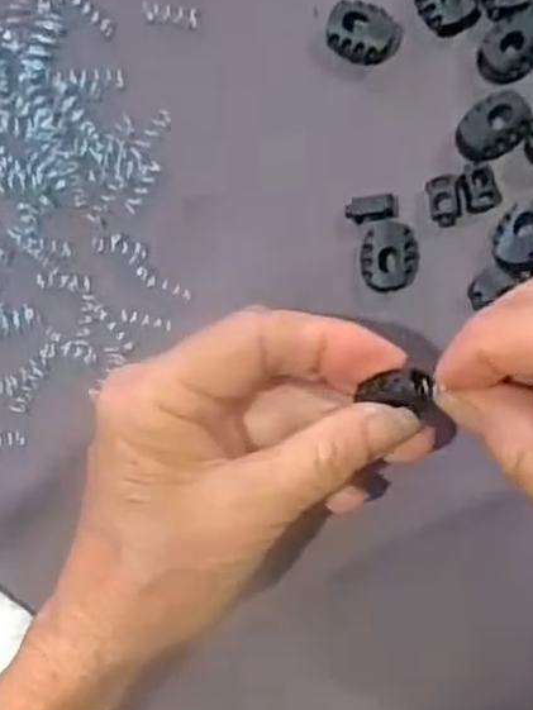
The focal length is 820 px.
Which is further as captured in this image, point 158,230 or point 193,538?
point 158,230

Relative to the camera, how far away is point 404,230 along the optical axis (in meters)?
0.289

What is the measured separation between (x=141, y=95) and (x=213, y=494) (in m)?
0.148

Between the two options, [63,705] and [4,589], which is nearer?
[63,705]

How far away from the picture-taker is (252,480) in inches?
9.04

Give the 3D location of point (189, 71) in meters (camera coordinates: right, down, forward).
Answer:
(-0.028, -0.095, 0.300)

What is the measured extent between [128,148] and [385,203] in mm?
89

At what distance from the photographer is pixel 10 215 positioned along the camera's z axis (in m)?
0.293

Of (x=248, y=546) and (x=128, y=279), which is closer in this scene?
(x=248, y=546)

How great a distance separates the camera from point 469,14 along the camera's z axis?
0.297 meters

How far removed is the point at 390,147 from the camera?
11.71 inches

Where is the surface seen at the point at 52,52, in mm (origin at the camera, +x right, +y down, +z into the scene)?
(-75, -103, 299)

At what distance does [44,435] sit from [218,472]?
0.285ft

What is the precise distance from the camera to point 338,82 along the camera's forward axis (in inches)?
11.74

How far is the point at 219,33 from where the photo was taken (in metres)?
0.301

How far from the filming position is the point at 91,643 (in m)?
0.221

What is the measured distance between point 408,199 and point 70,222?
0.379 feet

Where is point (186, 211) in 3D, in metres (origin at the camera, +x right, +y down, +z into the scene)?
(-0.028, -0.048, 0.293)

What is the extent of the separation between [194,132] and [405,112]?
0.071 metres

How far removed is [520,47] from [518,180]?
40 mm

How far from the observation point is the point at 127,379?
22.8 centimetres
